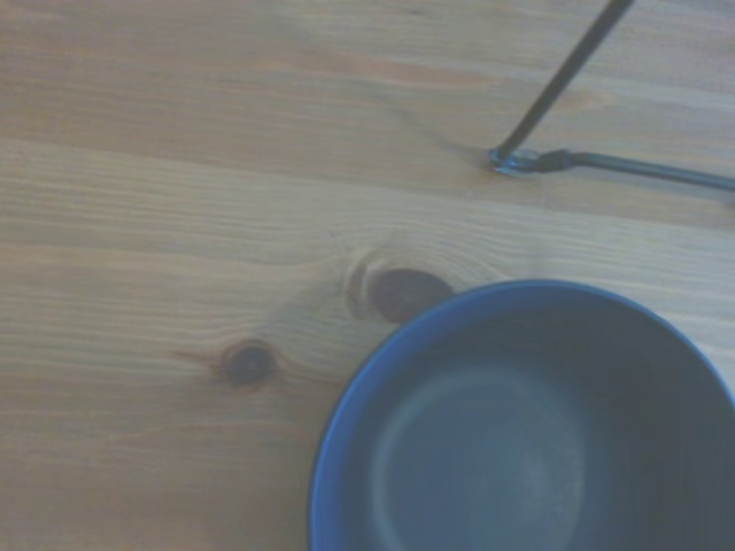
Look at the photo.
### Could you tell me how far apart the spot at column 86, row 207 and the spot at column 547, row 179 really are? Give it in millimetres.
156 millimeters

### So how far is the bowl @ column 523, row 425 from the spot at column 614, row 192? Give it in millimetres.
90 millimeters

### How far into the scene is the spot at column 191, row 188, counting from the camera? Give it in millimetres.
234 millimeters

